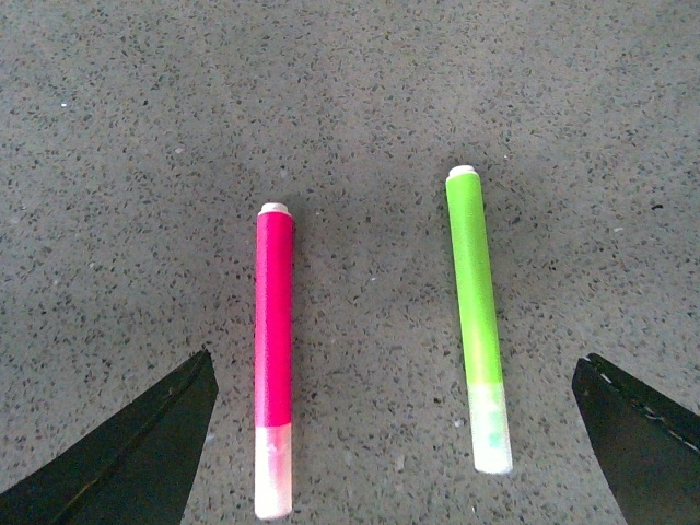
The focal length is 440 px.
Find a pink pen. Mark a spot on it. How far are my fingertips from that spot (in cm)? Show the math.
Where the fingertips would meet: at (384, 365), depth ≈ 10.0 cm
Pink pen: at (275, 350), depth ≈ 18.0 cm
Forward = object depth - fingertip depth = 18.0 - 10.0 = 8.0 cm
Right of the fingertips ≈ -3.9 cm
Down from the fingertips ≈ 1.2 cm
Distance = √(forward² + right² + down²) = √(8.0² + (-3.9)² + 1.2²) = 9.0 cm
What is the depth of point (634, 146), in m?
0.206
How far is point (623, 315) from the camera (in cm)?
19.0
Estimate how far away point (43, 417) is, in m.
0.189
